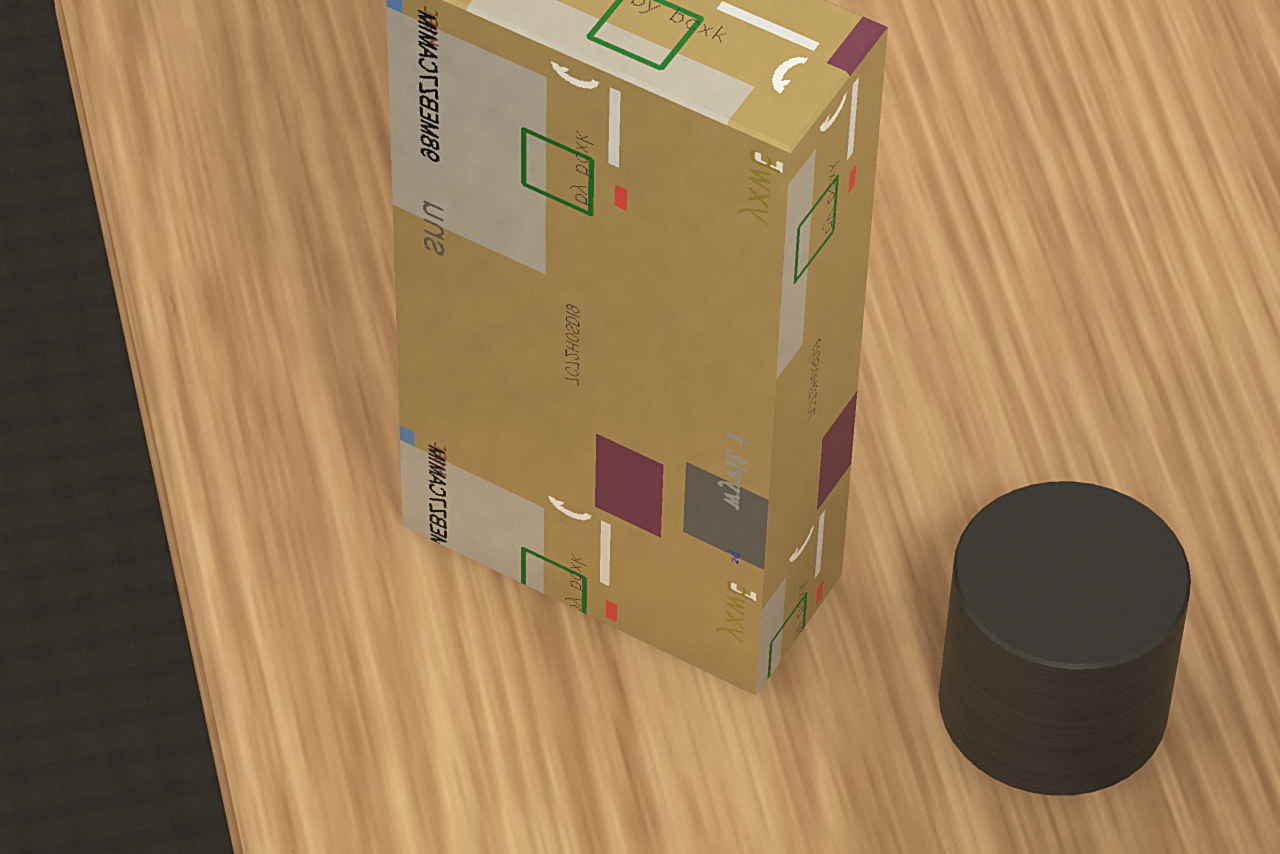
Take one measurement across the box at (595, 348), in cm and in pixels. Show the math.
True span ≈ 9.5 cm
Opposite edges: (397, 348), (860, 348)
Span in pixels = 860 − 397 = 463 px
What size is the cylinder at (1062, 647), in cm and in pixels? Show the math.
True span ≈ 6.4 cm
Opposite edges: (1044, 794), (1083, 483)
Span in pixels = √((1083 − 1044)² + (794 − 483)²) = 313 px
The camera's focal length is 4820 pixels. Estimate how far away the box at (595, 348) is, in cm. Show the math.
Depth = focal length × true span ÷ span in pixels = 4820 × 9.5 ÷ 463 = 98.9 cm
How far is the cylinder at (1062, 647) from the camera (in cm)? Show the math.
Depth = focal length × true span ÷ span in pixels = 4820 × 6.4 ÷ 313 = 98.6 cm
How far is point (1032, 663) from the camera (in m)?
0.949
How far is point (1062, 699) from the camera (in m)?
0.955
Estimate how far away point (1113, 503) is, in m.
0.973
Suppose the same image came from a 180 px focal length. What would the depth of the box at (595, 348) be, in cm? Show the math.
Depth = focal length × true span ÷ span in pixels = 180 × 9.5 ÷ 463 = 3.7 cm
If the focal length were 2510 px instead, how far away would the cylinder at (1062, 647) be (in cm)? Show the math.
Depth = focal length × true span ÷ span in pixels = 2510 × 6.4 ÷ 313 = 51.3 cm
